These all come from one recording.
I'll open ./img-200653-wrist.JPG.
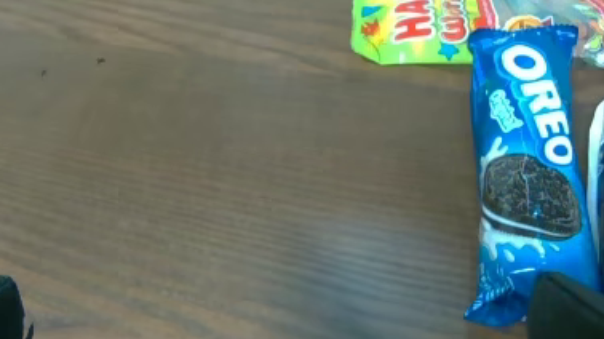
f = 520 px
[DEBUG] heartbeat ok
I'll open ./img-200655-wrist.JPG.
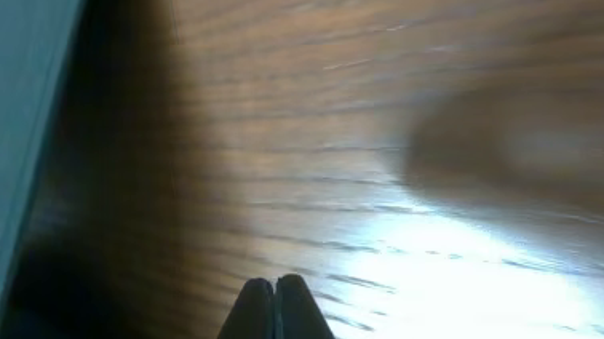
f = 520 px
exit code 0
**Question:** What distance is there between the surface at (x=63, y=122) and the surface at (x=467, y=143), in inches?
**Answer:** The distance is about 5.7 inches.

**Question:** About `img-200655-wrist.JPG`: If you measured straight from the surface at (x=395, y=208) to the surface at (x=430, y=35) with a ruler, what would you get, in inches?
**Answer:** Best guess: 1.5 inches.

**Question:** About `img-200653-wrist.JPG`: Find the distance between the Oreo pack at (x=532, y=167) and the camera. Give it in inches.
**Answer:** Roughly 8.7 inches.

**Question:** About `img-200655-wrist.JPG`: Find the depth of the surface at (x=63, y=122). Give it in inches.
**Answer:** It's about 7.2 inches away.

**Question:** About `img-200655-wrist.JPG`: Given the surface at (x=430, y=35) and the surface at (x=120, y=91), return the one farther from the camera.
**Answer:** Farther: the surface at (x=120, y=91)

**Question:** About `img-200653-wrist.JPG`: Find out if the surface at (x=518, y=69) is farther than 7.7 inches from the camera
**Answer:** Yes.

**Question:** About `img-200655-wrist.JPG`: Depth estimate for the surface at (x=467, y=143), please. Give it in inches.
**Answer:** The depth is 4.0 inches.

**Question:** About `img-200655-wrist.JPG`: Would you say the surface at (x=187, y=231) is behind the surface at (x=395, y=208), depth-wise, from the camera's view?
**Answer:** Yes.

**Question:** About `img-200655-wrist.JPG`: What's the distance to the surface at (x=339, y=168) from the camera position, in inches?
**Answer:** 4.7 inches, roughly.

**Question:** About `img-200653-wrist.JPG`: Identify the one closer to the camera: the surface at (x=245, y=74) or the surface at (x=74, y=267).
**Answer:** It looks like the surface at (x=74, y=267) is nearer.

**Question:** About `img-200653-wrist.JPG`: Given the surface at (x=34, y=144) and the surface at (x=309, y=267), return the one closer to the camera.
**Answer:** The surface at (x=309, y=267) is closer to the camera.

